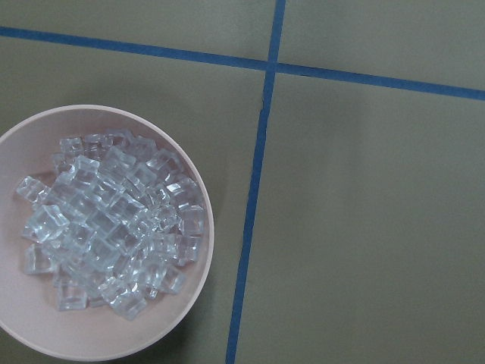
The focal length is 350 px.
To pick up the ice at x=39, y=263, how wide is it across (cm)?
2.2 cm.
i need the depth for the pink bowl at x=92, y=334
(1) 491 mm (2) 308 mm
(2) 308 mm
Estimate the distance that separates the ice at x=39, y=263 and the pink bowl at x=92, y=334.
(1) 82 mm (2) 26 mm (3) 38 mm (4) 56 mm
(1) 82 mm
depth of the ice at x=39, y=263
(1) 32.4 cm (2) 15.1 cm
(1) 32.4 cm
